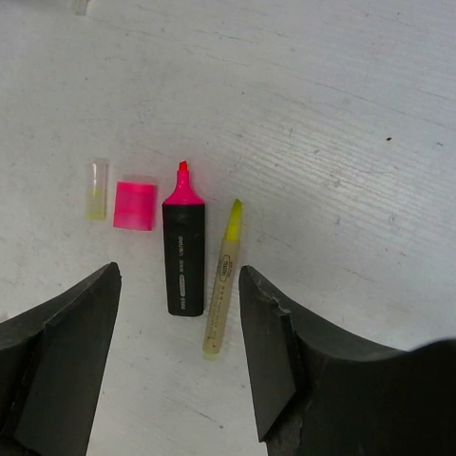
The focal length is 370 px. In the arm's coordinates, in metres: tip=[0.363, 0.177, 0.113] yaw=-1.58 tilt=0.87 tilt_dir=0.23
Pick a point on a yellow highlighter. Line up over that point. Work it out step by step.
Yellow highlighter: pixel (228, 254)
Where the gripper would land: (221, 253)
Offset right in the image ≈ 0.004 m
Offset up in the image ≈ -0.001 m
Image right, in the arm's axes = (cos(yaw), sin(yaw)) = (cos(-1.58), sin(-1.58)) = (-0.009, -1.000)
Image up, in the arm's axes = (-sin(yaw), cos(yaw)) = (1.000, -0.009)
Move = offset right * image right + offset up * image up = 0.004 * (-0.009, -1.000) + (-0.001) * (1.000, -0.009) = (-0.001, -0.004) m
Target = tip + move = (0.363, 0.177) + (-0.001, -0.004) = (0.362, 0.173) m
Distance to move = sqrt((-0.001)^2 + (-0.004)^2) = 0.004 m
Lined up already (within 0.02 m)? 0.004 < 0.02, so yes
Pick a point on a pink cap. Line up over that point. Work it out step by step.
Pink cap: pixel (135, 199)
Where the gripper would land: (221, 253)
Offset right in the image ≈ -0.056 m
Offset up in the image ≈ 0.033 m
Image right, in the arm's axes = (cos(yaw), sin(yaw)) = (cos(-1.58), sin(-1.58)) = (-0.009, -1.000)
Image up, in the arm's axes = (-sin(yaw), cos(yaw)) = (1.000, -0.009)
Move = offset right * image right + offset up * image up = -0.056 * (-0.009, -1.000) + 0.033 * (1.000, -0.009) = (0.034, 0.056) m
Target = tip + move = (0.363, 0.177) + (0.034, 0.056) = (0.397, 0.233) m
Distance to move = sqrt(0.034^2 + 0.056^2) = 0.066 m
Lined up already (within 0.02 m)? 0.066 >= 0.02, so no
